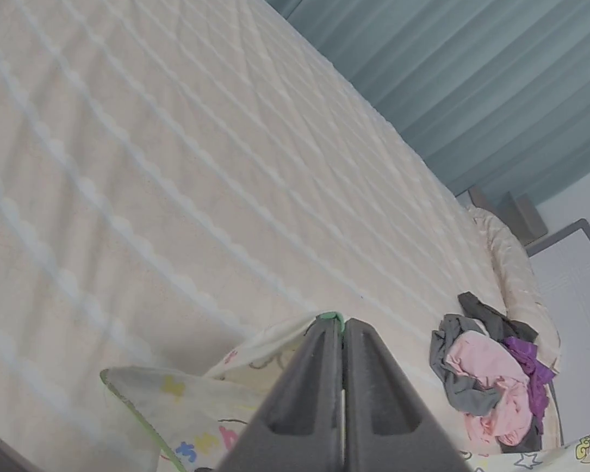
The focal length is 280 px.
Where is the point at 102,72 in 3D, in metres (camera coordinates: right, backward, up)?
(-0.273, -0.308, 0.204)

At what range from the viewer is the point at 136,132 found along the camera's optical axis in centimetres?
31.7

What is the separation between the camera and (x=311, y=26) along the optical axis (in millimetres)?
1063

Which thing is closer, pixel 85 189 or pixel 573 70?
pixel 85 189

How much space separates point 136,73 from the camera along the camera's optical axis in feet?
1.135

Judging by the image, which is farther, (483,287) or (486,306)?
(483,287)

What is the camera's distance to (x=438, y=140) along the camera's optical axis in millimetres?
1235

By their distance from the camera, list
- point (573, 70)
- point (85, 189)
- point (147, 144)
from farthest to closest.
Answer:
1. point (573, 70)
2. point (147, 144)
3. point (85, 189)

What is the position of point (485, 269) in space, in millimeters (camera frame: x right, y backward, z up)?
(653, -856, -142)

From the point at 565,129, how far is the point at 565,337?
104.0 cm

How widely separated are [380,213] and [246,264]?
1.202 feet

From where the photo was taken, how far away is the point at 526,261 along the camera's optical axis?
105.3 cm

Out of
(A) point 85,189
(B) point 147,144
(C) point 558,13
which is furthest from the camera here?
(C) point 558,13

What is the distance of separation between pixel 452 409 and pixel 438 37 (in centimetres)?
131.6

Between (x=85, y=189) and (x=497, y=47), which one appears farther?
(x=497, y=47)

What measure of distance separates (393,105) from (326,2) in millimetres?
582

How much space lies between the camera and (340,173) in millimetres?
576

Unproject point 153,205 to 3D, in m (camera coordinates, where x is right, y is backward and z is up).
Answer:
(-0.156, -0.299, 0.028)

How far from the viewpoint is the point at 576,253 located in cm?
93.3

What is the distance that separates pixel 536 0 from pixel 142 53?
1.455 meters

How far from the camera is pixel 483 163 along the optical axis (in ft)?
4.201

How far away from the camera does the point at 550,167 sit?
115.6 cm

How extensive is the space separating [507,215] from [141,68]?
1772mm
